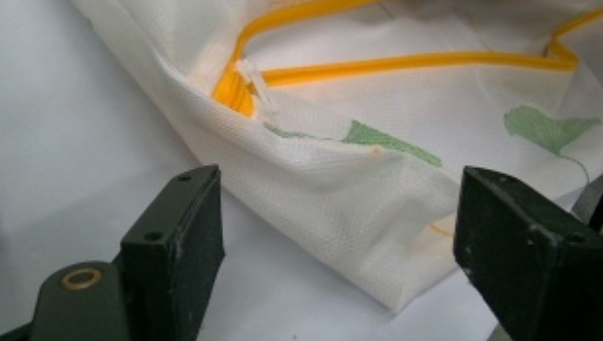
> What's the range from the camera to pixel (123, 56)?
144 mm
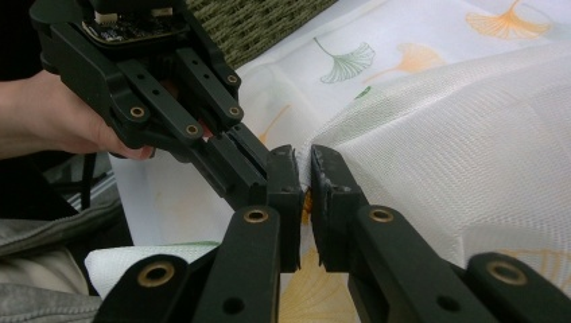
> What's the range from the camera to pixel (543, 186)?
144 mm
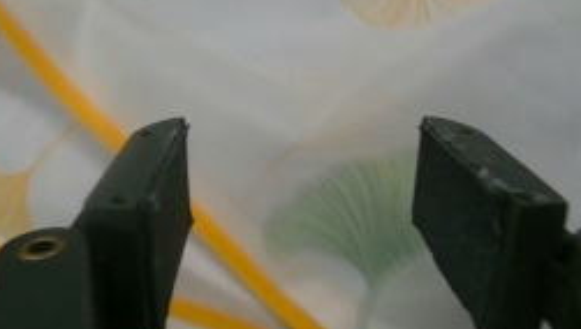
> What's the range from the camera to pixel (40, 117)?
187 mm
